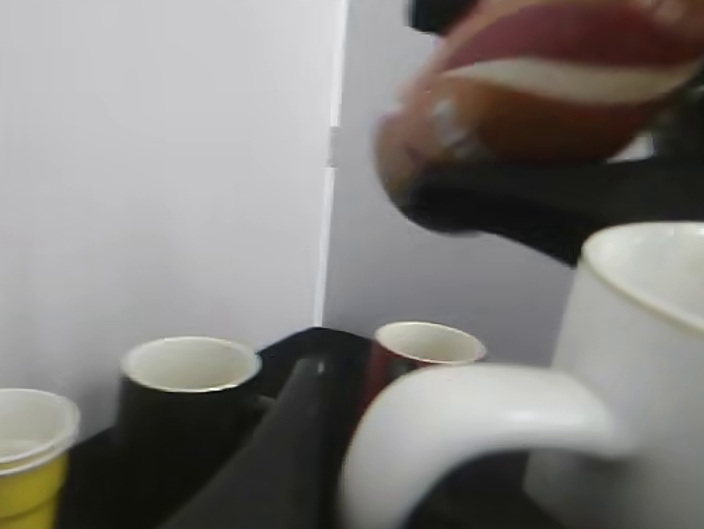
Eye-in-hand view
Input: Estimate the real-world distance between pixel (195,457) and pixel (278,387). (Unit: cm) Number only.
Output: 21.6
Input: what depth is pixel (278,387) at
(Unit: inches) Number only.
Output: 24.0
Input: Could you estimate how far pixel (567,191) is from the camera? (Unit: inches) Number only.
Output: 6.3
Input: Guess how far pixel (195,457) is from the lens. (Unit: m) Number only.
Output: 0.394
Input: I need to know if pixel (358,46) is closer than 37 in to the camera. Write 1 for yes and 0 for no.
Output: 1
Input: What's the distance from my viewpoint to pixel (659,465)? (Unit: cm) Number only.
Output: 7.7
